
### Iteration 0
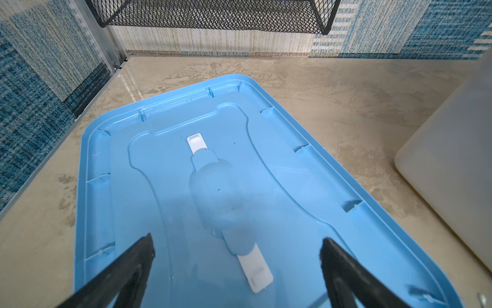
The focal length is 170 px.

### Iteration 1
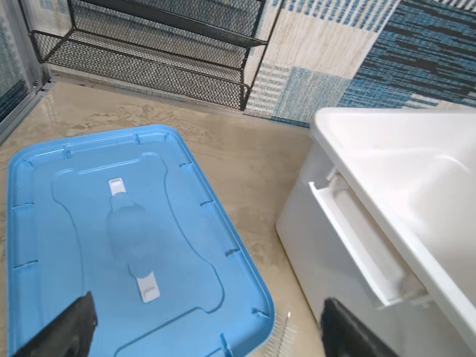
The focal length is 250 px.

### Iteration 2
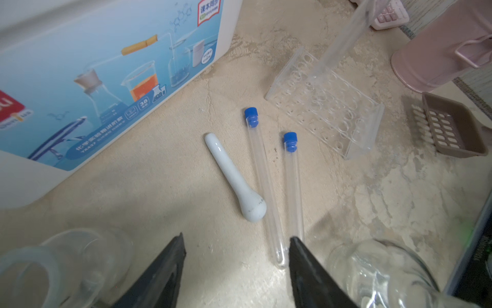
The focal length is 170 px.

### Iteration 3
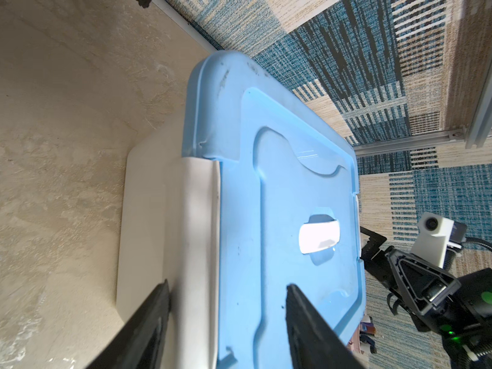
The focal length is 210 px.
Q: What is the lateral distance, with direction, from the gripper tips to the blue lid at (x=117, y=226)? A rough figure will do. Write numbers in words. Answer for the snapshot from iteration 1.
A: left by eleven centimetres
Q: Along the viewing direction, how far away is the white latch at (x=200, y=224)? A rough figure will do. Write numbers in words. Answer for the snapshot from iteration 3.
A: ten centimetres
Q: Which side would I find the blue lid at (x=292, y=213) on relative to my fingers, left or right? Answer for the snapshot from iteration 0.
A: right
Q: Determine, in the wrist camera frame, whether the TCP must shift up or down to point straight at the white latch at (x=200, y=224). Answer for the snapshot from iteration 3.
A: up
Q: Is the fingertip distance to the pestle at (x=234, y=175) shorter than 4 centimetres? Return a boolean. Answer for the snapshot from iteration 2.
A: false
